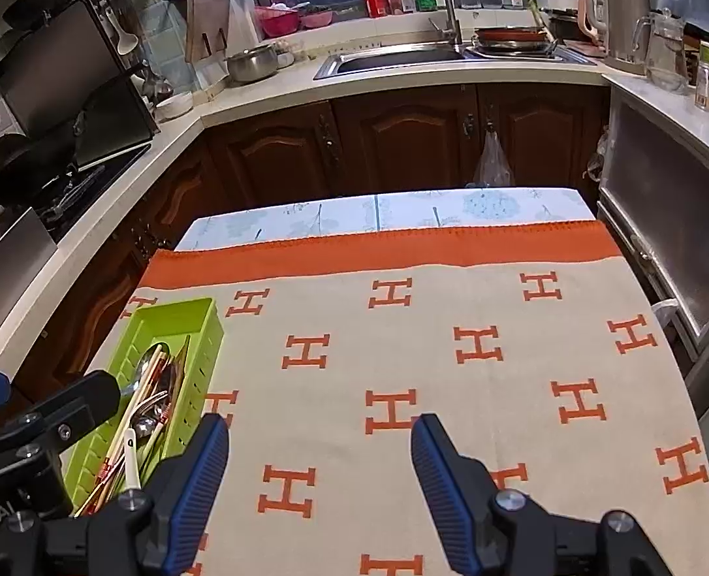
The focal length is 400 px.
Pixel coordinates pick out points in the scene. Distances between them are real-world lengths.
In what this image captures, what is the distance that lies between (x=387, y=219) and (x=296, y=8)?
1.190m

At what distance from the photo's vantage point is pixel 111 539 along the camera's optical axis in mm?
58

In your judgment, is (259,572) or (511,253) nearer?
(259,572)

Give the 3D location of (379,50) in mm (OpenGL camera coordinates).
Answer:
(103, 831, -1222)

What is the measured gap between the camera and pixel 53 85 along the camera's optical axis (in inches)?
28.71

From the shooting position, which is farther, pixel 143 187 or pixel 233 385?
pixel 143 187

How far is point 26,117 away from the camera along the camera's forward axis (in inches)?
30.72

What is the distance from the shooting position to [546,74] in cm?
81.6

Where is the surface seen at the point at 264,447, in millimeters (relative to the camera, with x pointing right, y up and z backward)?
(-79, -142, -330)

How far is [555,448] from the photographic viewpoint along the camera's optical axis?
0.928 feet

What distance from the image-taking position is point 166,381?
37.0 centimetres

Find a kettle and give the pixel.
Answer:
(611, 11)

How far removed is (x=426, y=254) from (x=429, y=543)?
0.336 m

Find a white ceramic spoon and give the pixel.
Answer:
(130, 458)

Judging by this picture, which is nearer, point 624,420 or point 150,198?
point 624,420

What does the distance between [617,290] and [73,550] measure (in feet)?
1.639

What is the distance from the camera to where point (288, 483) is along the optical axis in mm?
301

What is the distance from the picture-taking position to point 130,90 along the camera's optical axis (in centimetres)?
79.0

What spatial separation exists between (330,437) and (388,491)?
7.2 cm
